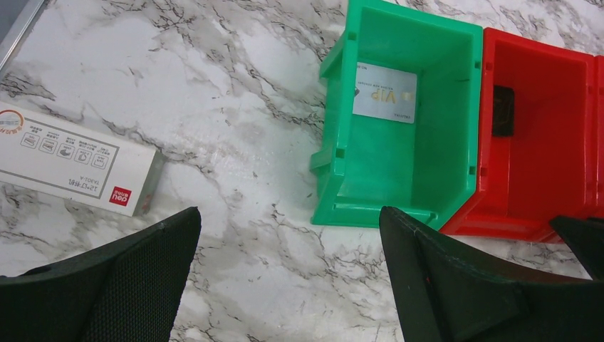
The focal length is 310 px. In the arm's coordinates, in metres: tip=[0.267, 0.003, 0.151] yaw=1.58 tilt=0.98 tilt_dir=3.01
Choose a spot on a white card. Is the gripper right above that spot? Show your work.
White card: at (387, 85)
Going straight down, the gripper lands at: (262, 208)
Gap right in the image ≈ 0.124 m
Gap up in the image ≈ 0.125 m
Image right, in the arm's axes = (cos(yaw), sin(yaw)) = (cos(1.58), sin(1.58)) = (-0.009, 1.000)
Image up, in the arm's axes = (-sin(yaw), cos(yaw)) = (-1.000, -0.009)
Move = gap right × image right + gap up × image up = 0.124 × (-0.009, 1.000) + 0.125 × (-1.000, -0.009) = (-0.126, 0.123) m
Goal = tip + move = (0.267, 0.003) + (-0.126, 0.123) = (0.141, 0.126) m
Distance to move = √((-0.126)² + 0.123²) = 0.176 m
Lined up (within 0.02 m)? 0.176 ≥ 0.02, so no
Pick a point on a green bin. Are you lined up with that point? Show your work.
Green bin: at (395, 162)
Going straight down, the gripper lands at: (262, 208)
Gap right in the image ≈ 0.133 m
Gap up in the image ≈ 0.047 m
Image right, in the arm's axes = (cos(yaw), sin(yaw)) = (cos(1.58), sin(1.58)) = (-0.009, 1.000)
Image up, in the arm's axes = (-sin(yaw), cos(yaw)) = (-1.000, -0.009)
Move = gap right × image right + gap up × image up = 0.133 × (-0.009, 1.000) + 0.047 × (-1.000, -0.009) = (-0.048, 0.133) m
Goal = tip + move = (0.267, 0.003) + (-0.048, 0.133) = (0.219, 0.136) m
Distance to move = √((-0.048)² + 0.133²) = 0.141 m
Lined up (within 0.02 m)? 0.141 ≥ 0.02, so no
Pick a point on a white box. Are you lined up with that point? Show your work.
White box: at (63, 160)
Going straight down, the gripper lands at: (262, 208)
Gap right in the image ≈ -0.150 m
Gap up in the image ≈ 0.035 m
Image right, in the arm's axes = (cos(yaw), sin(yaw)) = (cos(1.58), sin(1.58)) = (-0.009, 1.000)
Image up, in the arm's axes = (-sin(yaw), cos(yaw)) = (-1.000, -0.009)
Move = gap right × image right + gap up × image up = -0.150 × (-0.009, 1.000) + 0.035 × (-1.000, -0.009) = (-0.034, -0.150) m
Goal = tip + move = (0.267, 0.003) + (-0.034, -0.150) = (0.233, -0.147) m
Distance to move = √((-0.034)² + (-0.150)²) = 0.154 m
Lined up (within 0.02 m)? 0.154 ≥ 0.02, so no
